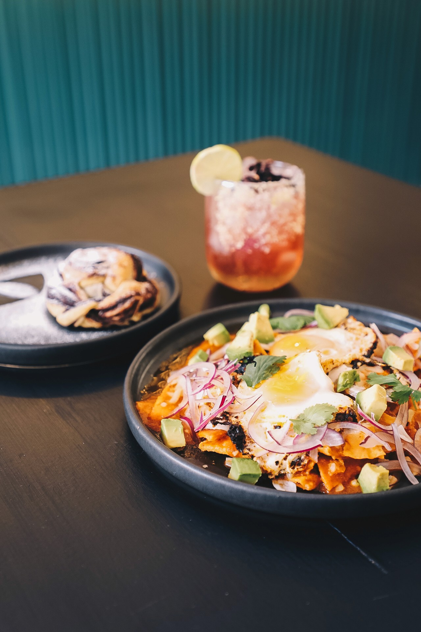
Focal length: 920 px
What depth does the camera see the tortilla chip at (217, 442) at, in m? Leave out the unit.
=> 0.562
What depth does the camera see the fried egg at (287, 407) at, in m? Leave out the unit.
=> 0.563
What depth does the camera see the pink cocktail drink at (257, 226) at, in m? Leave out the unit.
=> 0.745
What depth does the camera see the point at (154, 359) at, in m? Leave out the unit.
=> 0.654
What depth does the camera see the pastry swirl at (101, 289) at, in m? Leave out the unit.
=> 0.737
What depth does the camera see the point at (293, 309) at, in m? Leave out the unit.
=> 0.713
